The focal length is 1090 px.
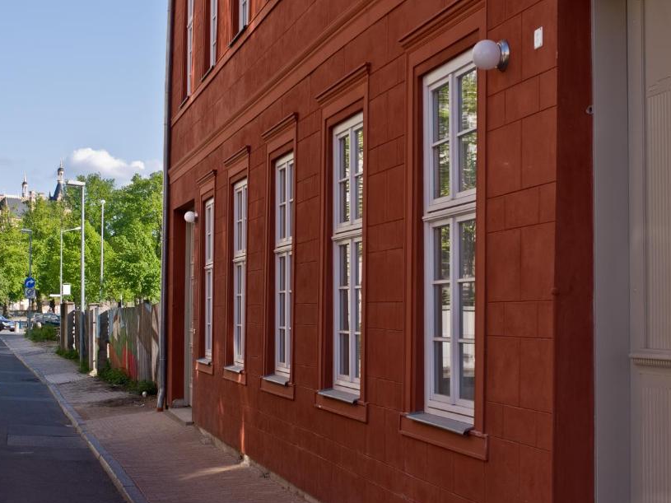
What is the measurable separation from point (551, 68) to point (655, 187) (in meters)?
0.85

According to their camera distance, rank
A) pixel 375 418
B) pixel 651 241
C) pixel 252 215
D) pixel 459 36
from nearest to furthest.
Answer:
pixel 651 241 < pixel 459 36 < pixel 375 418 < pixel 252 215

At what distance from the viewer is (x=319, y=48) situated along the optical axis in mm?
10153

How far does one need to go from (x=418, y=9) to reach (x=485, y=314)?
2437 millimetres

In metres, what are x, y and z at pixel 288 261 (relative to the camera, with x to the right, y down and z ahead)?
(-0.50, 0.10, 11.45)

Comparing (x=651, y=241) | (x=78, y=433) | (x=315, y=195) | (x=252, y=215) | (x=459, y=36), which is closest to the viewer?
(x=651, y=241)

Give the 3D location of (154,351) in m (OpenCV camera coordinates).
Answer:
(-3.60, 2.00, 21.52)

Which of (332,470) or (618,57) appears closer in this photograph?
(618,57)

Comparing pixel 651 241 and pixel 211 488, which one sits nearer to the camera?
pixel 651 241

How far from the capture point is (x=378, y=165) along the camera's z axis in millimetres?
8277

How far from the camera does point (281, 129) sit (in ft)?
37.2

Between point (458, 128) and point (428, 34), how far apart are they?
0.77m

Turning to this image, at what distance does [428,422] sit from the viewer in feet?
23.1

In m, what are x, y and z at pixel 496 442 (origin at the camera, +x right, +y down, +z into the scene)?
(0.92, 1.09, 6.21)

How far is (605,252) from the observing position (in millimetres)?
5561

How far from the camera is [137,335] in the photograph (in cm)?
2361

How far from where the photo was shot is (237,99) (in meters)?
13.7

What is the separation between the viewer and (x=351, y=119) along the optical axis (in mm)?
9346

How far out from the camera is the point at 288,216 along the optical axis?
11403 mm

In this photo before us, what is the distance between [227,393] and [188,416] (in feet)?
11.6

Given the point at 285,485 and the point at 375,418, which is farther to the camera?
the point at 285,485

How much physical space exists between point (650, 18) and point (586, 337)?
1628mm

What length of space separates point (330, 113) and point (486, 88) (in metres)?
3.33
